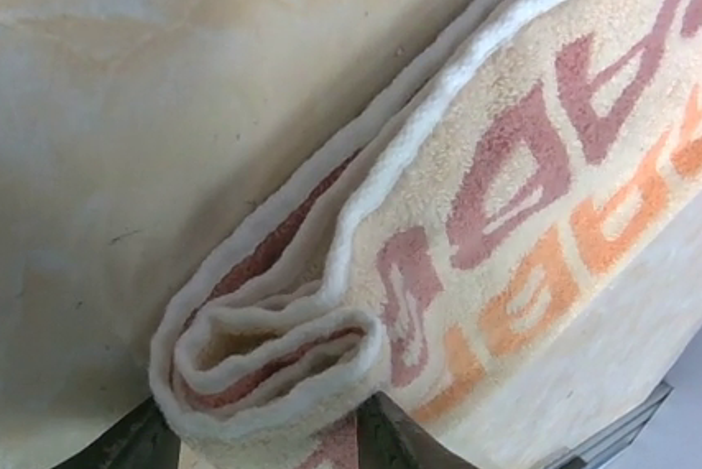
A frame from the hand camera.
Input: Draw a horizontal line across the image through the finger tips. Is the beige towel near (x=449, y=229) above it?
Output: yes
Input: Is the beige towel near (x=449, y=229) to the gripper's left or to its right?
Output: right
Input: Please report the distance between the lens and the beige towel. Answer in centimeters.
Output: approximately 15.6 centimetres
